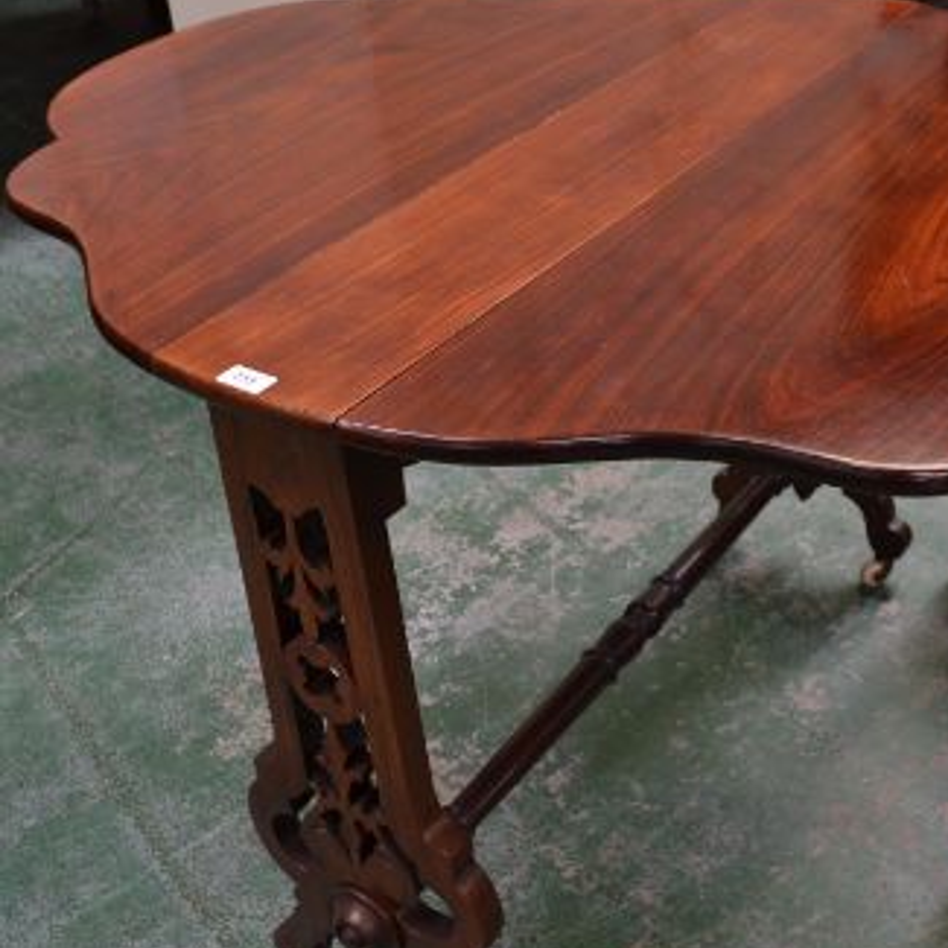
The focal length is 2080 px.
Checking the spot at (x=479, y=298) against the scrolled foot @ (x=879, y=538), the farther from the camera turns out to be the scrolled foot @ (x=879, y=538).
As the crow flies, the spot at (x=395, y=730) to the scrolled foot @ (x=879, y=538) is 0.9 m.
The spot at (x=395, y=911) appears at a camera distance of 2.3 m.
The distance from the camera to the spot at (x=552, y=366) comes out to 1.9 m.
